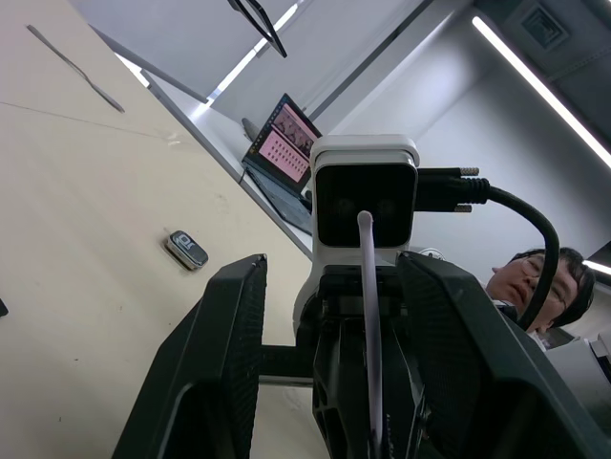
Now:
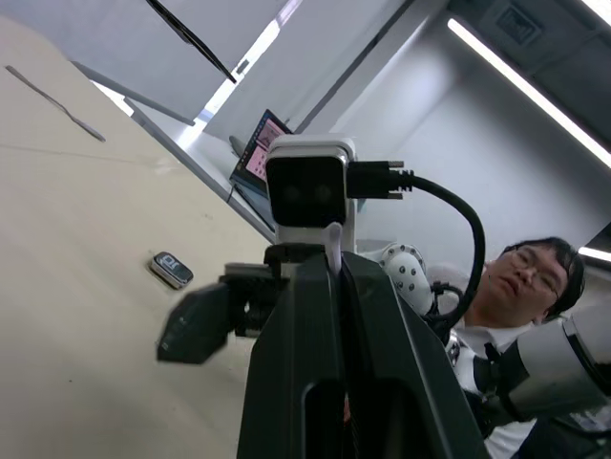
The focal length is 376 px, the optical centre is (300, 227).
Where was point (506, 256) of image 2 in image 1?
[516, 263]
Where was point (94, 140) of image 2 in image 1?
[114, 110]
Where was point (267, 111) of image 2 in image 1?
[285, 95]
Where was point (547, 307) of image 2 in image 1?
[553, 317]
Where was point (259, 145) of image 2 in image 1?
[274, 130]
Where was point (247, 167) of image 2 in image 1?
[260, 151]
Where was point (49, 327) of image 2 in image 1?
[65, 301]
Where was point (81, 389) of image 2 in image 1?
[97, 369]
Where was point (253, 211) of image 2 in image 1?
[263, 196]
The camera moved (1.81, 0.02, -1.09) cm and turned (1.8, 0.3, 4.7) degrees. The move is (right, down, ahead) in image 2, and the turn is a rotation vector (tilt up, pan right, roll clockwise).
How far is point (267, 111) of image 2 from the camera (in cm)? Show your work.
In image 1: (285, 95)
Lens distortion: small
Without the rotation = (285, 95) rotated by (-1.8, -0.3, -4.7) degrees = (273, 110)
Disparity in x = 273 - 267 = 6 px, too small to triangulate
Depth: about 110.7 cm
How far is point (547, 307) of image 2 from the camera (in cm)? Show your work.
In image 1: (553, 317)
Lens distortion: too large to triangulate
Depth: about 84.0 cm
